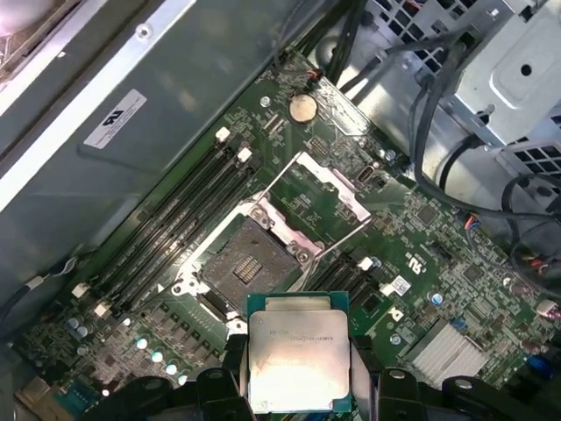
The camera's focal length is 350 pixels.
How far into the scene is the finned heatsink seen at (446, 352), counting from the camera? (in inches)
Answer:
10.2
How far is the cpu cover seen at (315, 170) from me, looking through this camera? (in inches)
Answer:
10.2
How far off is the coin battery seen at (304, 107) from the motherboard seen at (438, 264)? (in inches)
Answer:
6.1
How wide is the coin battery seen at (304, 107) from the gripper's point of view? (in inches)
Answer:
0.8
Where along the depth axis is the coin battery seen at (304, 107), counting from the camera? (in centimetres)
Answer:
25.1
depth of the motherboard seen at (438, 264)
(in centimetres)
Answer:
26.5
